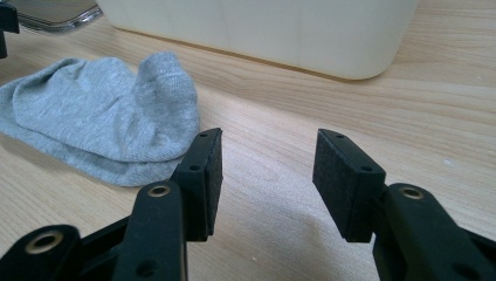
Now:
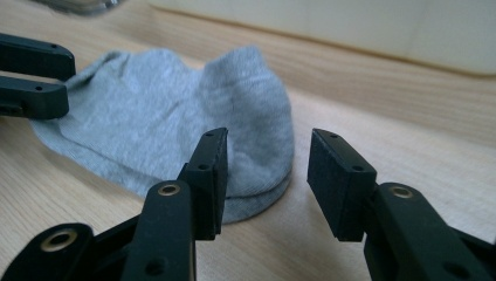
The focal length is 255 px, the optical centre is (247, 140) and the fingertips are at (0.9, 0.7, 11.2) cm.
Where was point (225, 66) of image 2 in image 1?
[148, 65]
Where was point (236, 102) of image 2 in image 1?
[159, 94]
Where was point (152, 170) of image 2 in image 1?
[88, 146]
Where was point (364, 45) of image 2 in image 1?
[270, 57]
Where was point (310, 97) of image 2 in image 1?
[227, 96]
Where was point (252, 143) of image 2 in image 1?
[169, 125]
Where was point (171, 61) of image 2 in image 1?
[118, 67]
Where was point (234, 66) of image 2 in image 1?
[154, 65]
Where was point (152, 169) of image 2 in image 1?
[88, 145]
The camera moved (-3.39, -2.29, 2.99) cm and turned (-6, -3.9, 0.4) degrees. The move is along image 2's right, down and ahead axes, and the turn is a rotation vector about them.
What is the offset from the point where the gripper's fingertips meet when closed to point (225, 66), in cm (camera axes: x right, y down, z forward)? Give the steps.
Same point in image 1: (148, 65)
Lens distortion: small
Without the rotation = (148, 65) rotated by (6, 3.9, -0.4) degrees = (164, 38)
Disparity in x = 164 − 225 = -61 px
Pixels from centre = 164 − 247 = -83 px
Depth = (focal length × move right − pixels from centre × move ahead) ÷ disparity = (255 × (-3.39) − (-83) × 2.99) ÷ (-61) = (-864.45 − (-248.17)) ÷ (-61) = -616.28 ÷ (-61) = 10.1 cm
Right of the camera = (x − centre x) × depth ÷ focal length = (225 − 247) × 10.1 ÷ 255 = -0.9 cm
Down from the camera = (y − centre y) × depth ÷ focal length = (66 − 140) × 10.1 ÷ 255 = -2.9 cm
From the fingertips = (right, down, depth) − fingertips = (-0.9, -2.9, 10.1) − (0.9, 0.7, 11.2) = (-1.8, -3.6, -1.1) cm
Is that point where the fingertips would close? no
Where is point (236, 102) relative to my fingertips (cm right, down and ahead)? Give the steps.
Same point in image 1: (159, 94)
Lens distortion: small
Without the rotation = (159, 94) rotated by (6, 3.9, -0.4) degrees = (176, 68)
Disparity in x = 176 − 236 = -60 px
Pixels from centre = 176 − 247 = -71 px
Depth = (focal length × move right − pixels from centre × move ahead) ÷ disparity = (255 × (-3.39) − (-71) × 2.99) ÷ (-60) = (-864.45 − (-212.29)) ÷ (-60) = -652.16 ÷ (-60) = 10.9 cm
Right of the camera = (x − centre x) × depth ÷ focal length = (236 − 247) × 10.9 ÷ 255 = -0.5 cm
Down from the camera = (y − centre y) × depth ÷ focal length = (102 − 140) × 10.9 ÷ 255 = -1.6 cm
From the fingertips = (right, down, depth) − fingertips = (-0.5, -1.6, 10.9) − (0.9, 0.7, 11.2) = (-1.4, -2.3, -0.3) cm
Is that point where the fingertips would close? no
